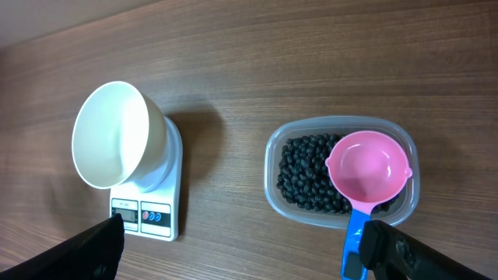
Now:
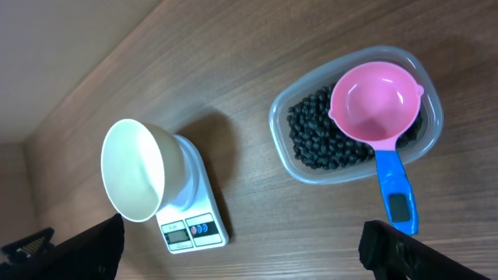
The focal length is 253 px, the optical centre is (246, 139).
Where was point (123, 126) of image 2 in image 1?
[119, 87]
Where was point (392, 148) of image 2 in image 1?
[368, 213]
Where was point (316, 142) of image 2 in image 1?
[301, 180]
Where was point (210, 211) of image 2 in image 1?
[170, 203]
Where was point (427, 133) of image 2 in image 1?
[400, 210]
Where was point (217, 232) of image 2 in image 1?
[169, 225]
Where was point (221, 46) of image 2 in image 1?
[244, 54]
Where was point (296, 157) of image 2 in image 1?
[278, 186]
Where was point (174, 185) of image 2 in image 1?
[146, 165]
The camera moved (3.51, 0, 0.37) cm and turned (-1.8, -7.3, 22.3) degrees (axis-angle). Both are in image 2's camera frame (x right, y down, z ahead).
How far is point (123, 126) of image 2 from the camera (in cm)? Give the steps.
In image 1: (119, 87)
Lens distortion: small
With the camera's turn undone = (119, 87) rotated by (1.8, 7.3, -22.3) degrees = (145, 126)
Parallax in x = 145 - 123 = 22 px
Pixels from centre = 145 - 246 = -101 px
Depth = (focal length × move right - pixels from centre × move ahead) / parallax = (253 × 3.51 - (-101) × 0.37) / 22 = (888.03 - (-37.37)) / 22 = 925.4 / 22 = 42.1 cm
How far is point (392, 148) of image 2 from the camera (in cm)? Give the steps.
In image 1: (368, 213)
Lens distortion: small
With the camera's turn undone = (368, 213) rotated by (1.8, 7.3, -22.3) degrees = (429, 148)
Parallax in x = 429 - 392 = 37 px
Pixels from centre = 429 - 246 = 183 px
Depth = (focal length × move right - pixels from centre × move ahead) / parallax = (253 × 3.51 - 183 × 0.37) / 37 = (888.03 - 67.71) / 37 = 820.32 / 37 = 22.2 cm
